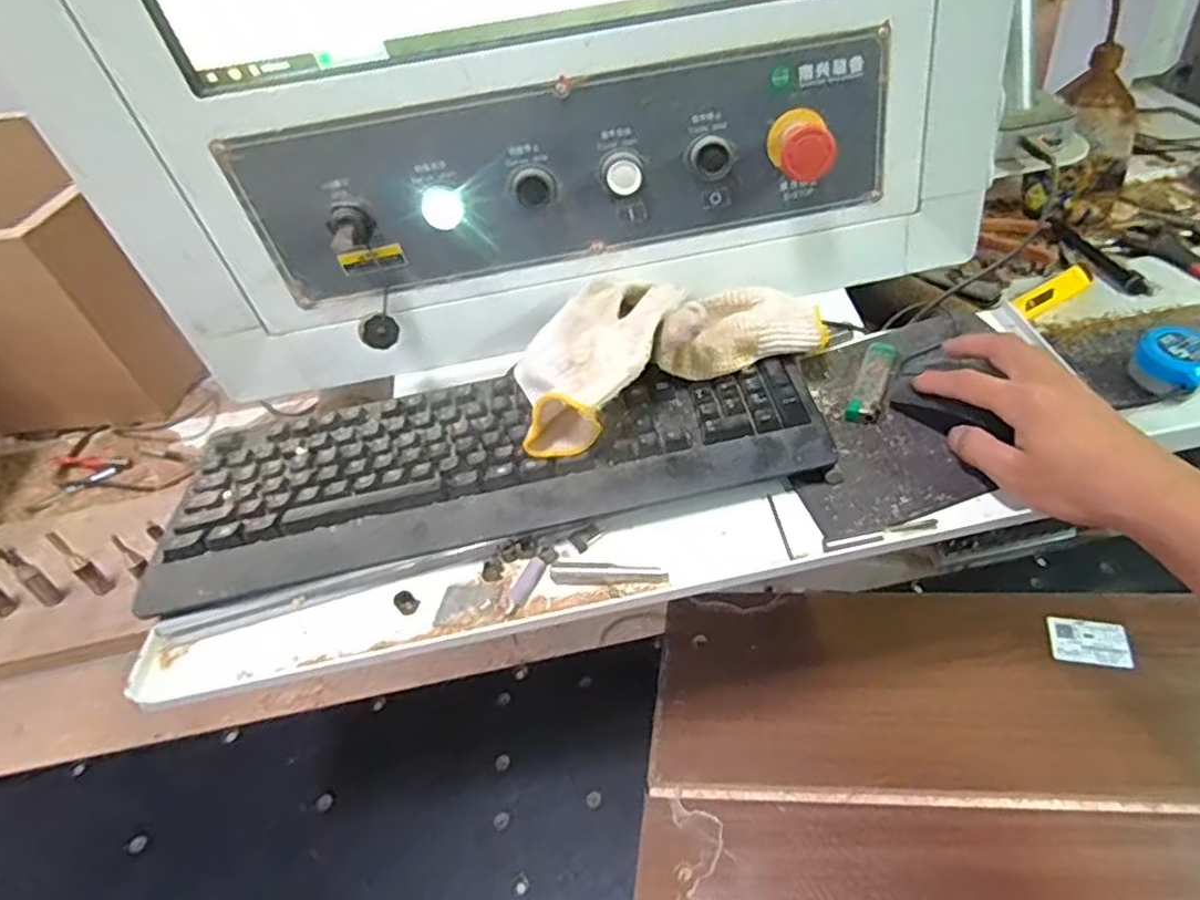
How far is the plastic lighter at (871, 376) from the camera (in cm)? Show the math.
Opposite edges: (887, 342), (857, 422)
Real size: about 6.6 cm
Size in pixels = sqrt((887 - 857)^2 + (422 - 342)^2) = 85 px
Focal length: about 710 px
Distance = focal length * real size / size in pixels = 710 * 6.6 / 85 = 55.1 cm
